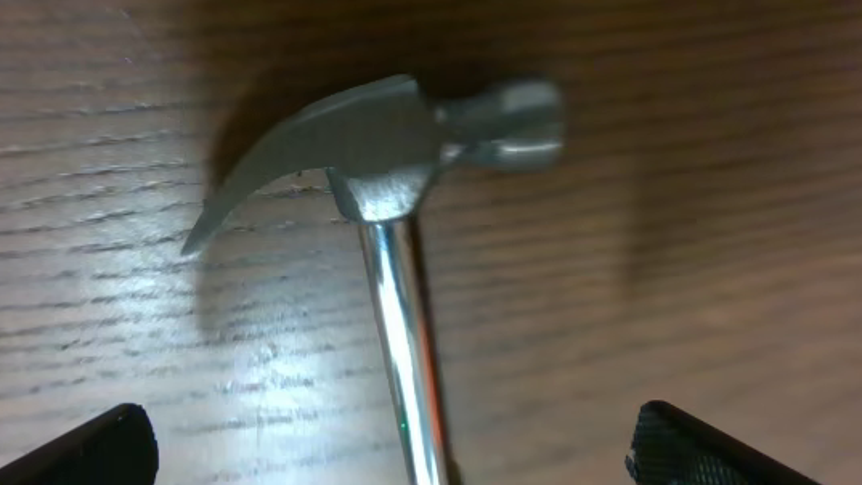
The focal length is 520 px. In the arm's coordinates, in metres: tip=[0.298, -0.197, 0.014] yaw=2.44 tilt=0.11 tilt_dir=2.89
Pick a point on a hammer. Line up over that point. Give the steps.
Hammer: at (395, 289)
Where the gripper would land: (372, 365)
Gap right in the picture ≈ 0.005 m
Gap up in the picture ≈ 0.021 m
Picture right, in the arm's axes = (cos(yaw), sin(yaw)) = (cos(2.44), sin(2.44)) = (-0.764, 0.645)
Picture up, in the arm's axes = (-sin(yaw), cos(yaw)) = (-0.645, -0.764)
Move = gap right × picture right + gap up × picture up = 0.005 × (-0.764, 0.645) + 0.021 × (-0.645, -0.764) = (-0.017, -0.013) m
New position = tip + move = (0.298, -0.197) + (-0.017, -0.013) = (0.281, -0.210) m
Length of the move = √((-0.017)² + (-0.013)²) = 0.021 m
Lined up before the move (within 0.02 m)? 0.021 ≥ 0.02, so no
